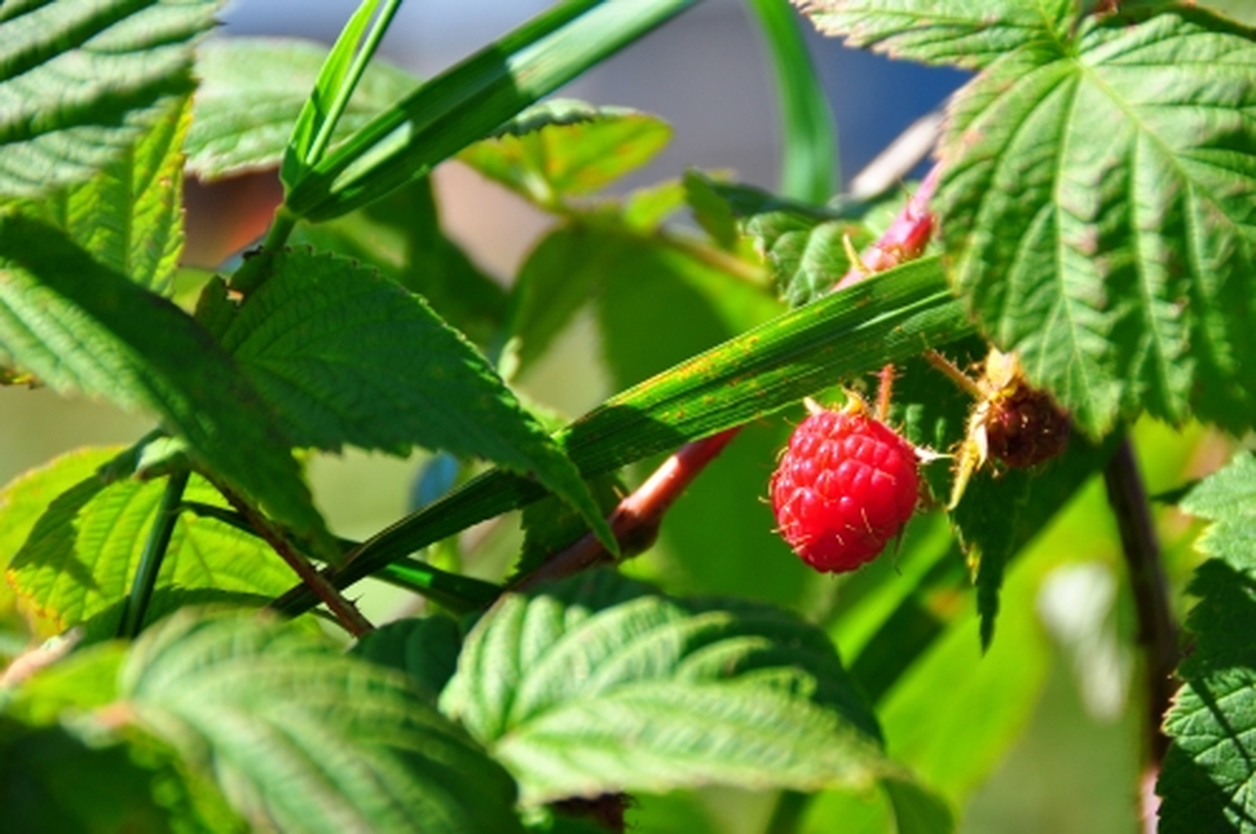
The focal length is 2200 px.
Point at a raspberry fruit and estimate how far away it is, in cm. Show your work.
Pixel: (845, 488)
Endpoints: (822, 571), (865, 405)
Span in the image = √((865 − 822)² + (571 − 405)²) = 171 px
Actual span ≈ 1.8 cm
Depth = focal length × actual span ÷ span in the image = 2200 × 1.8 ÷ 171 = 23.2 cm
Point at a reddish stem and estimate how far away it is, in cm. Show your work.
Pixel: (636, 511)
Endpoints: (511, 589), (739, 428)
Span in the image = √((739 − 511)² + (589 − 428)²) = 279 px
Actual span ≈ 3.2 cm
Depth = focal length × actual span ÷ span in the image = 2200 × 3.2 ÷ 279 = 25.2 cm
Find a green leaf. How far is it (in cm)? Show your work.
Pixel: (704, 395)
Endpoints: (282, 601), (945, 290)
Span in the image = √((945 − 282)² + (601 − 290)²) = 732 px
Actual span ≈ 7.9 cm
Depth = focal length × actual span ÷ span in the image = 2200 × 7.9 ÷ 732 = 23.7 cm
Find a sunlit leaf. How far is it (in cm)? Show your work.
Pixel: (659, 692)
Endpoints: (458, 671), (870, 717)
Span in the image = √((870 − 458)² + (717 − 671)²) = 415 px
Actual span ≈ 3.8 cm
Depth = focal length × actual span ÷ span in the image = 2200 × 3.8 ÷ 415 = 20.1 cm
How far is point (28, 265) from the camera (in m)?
0.221
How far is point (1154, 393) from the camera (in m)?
0.225
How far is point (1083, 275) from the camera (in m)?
0.228
